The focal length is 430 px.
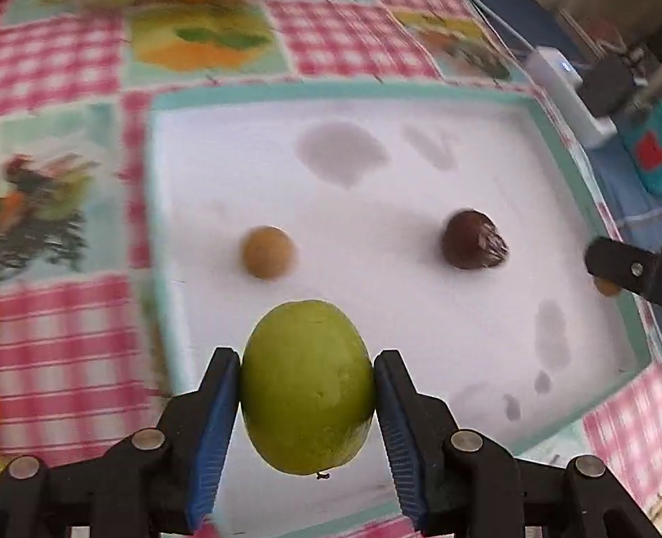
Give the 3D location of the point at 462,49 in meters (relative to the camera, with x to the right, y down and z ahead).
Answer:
(0.131, -0.209, 0.358)

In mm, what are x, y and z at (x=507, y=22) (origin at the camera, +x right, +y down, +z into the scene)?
(225, -301, 432)

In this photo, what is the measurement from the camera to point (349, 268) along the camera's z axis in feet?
0.762

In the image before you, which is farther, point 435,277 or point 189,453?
point 435,277

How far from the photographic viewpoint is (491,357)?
0.235 metres

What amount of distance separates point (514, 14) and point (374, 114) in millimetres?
359

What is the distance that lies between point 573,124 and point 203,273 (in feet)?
1.237

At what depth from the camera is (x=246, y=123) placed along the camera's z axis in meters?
0.250

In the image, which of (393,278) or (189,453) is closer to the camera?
(189,453)

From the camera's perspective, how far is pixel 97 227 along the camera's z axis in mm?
206

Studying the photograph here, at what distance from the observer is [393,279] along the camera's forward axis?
0.237 m

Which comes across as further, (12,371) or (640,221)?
(640,221)

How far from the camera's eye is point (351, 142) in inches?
10.54

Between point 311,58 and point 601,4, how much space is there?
1.957ft

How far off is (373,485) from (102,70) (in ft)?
1.003

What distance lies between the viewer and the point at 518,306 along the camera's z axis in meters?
0.254

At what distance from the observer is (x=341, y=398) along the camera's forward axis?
0.341 feet
